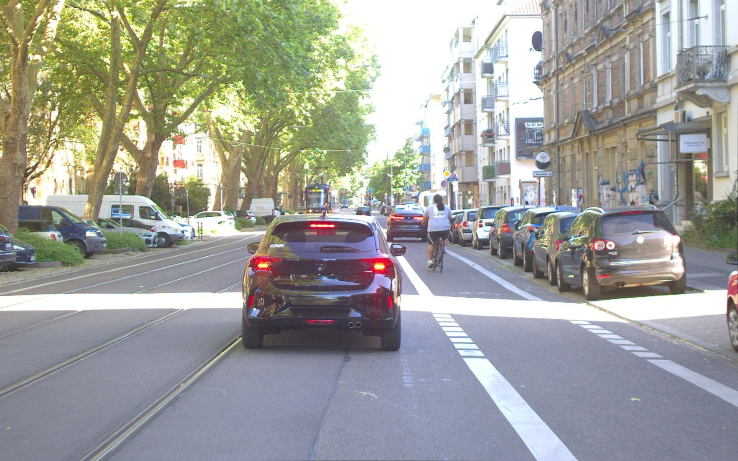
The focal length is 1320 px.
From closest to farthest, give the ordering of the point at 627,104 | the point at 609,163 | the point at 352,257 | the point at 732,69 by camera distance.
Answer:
the point at 352,257
the point at 732,69
the point at 627,104
the point at 609,163

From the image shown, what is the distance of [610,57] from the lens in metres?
56.7

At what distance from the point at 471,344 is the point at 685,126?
2536 centimetres

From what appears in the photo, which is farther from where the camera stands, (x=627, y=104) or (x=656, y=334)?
(x=627, y=104)

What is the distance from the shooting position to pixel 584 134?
61.1 metres

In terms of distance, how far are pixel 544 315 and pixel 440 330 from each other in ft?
10.5

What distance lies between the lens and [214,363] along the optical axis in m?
12.9

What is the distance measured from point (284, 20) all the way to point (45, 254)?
14.4m

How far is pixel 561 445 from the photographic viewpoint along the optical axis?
8.62m

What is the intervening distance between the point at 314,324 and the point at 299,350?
0.44m

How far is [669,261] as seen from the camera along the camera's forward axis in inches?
877

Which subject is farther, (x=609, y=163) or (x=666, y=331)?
(x=609, y=163)

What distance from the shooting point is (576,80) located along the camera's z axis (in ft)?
218

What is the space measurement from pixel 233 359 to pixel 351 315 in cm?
125

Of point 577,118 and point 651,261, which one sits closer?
point 651,261

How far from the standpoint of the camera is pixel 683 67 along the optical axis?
142ft

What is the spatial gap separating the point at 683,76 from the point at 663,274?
71.8 ft

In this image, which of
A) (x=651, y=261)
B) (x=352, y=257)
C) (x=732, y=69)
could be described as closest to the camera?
(x=352, y=257)

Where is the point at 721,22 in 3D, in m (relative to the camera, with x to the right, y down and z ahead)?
(10.47, -5.97, 38.84)

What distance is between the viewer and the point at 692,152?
42.0 m

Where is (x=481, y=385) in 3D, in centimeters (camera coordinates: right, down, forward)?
(100, 138, 1143)

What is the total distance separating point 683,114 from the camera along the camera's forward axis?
141 feet

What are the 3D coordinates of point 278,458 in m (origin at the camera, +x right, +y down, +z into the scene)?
(-0.53, 1.40, 7.96)
